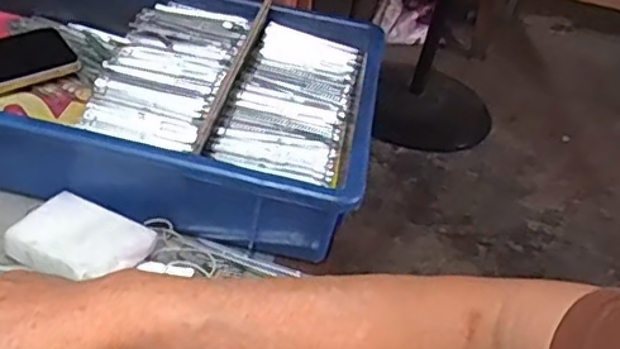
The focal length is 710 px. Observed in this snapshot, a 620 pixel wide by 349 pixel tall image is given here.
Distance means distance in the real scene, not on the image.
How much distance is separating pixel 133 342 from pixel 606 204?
150.4cm

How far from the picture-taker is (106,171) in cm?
49.0

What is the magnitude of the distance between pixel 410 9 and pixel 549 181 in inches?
28.06

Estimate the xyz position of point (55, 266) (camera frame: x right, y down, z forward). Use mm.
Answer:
(-161, 58, 439)

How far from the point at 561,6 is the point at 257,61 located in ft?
6.673

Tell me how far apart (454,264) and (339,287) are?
1.161 metres

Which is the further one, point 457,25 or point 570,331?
point 457,25

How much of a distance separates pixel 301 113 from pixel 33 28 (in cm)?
31.4

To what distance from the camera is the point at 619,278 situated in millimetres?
1545

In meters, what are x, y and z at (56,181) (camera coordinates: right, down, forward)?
(-0.184, 0.005, 0.503)

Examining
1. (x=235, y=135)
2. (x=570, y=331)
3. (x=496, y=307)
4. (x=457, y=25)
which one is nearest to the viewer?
(x=570, y=331)

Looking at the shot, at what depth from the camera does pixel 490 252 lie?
4.955 ft

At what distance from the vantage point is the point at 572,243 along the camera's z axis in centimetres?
154.1

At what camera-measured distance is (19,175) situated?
0.504 meters

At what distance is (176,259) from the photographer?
1.608 feet

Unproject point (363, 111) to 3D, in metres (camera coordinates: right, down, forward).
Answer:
(0.041, -0.048, 0.547)

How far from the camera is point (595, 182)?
1705 millimetres

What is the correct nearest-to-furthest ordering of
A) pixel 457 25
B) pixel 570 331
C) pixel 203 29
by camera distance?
pixel 570 331 → pixel 203 29 → pixel 457 25

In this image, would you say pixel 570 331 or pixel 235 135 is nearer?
pixel 570 331

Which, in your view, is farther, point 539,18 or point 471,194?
point 539,18

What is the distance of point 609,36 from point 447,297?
2162mm

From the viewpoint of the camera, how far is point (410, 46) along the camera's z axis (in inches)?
83.34

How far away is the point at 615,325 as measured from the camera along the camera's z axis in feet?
0.953
